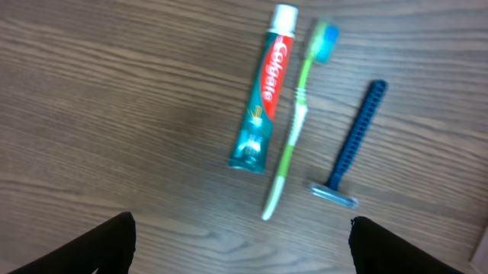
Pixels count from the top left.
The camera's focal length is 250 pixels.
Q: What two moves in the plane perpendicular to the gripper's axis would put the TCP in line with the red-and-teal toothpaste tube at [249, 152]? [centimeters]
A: Shift 0.5 cm right and 3.9 cm down.
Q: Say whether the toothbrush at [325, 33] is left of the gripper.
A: No.
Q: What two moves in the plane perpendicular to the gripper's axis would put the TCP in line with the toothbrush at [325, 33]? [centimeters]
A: The gripper should go 6.6 cm right and 6.0 cm up.
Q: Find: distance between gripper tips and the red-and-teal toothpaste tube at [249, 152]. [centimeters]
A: Around 13.1 cm, I'd say.
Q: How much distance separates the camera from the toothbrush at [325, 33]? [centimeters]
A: The toothbrush at [325, 33] sits about 19.9 cm away.
